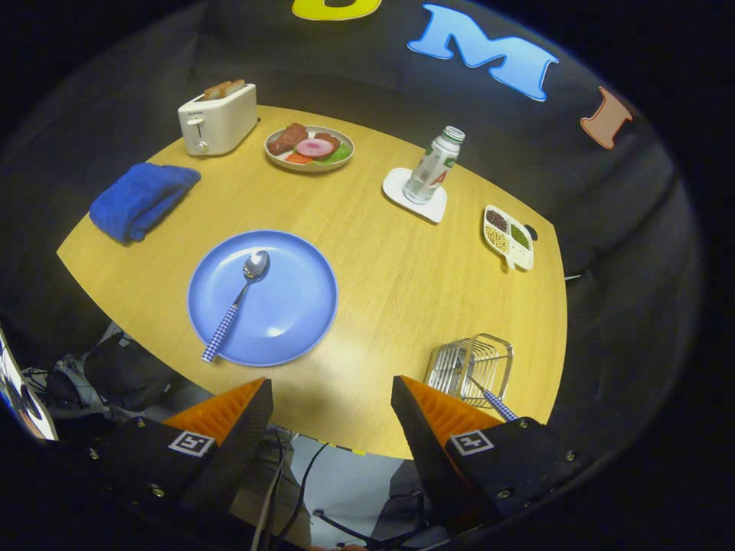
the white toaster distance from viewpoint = 33 cm
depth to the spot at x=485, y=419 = 9 cm
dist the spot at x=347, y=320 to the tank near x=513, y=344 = can't see any tank
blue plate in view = yes
